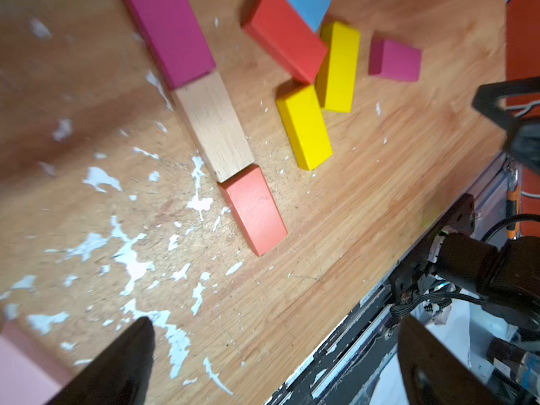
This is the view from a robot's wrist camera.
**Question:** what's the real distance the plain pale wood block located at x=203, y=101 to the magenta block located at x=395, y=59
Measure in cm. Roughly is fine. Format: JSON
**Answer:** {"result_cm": 19}

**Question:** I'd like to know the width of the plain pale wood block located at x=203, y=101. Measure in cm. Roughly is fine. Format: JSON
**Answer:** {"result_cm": 3}

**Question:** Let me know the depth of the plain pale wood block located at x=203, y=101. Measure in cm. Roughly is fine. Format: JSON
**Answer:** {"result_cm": 16}

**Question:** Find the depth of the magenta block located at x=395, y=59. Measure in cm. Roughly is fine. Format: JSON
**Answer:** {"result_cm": 25}

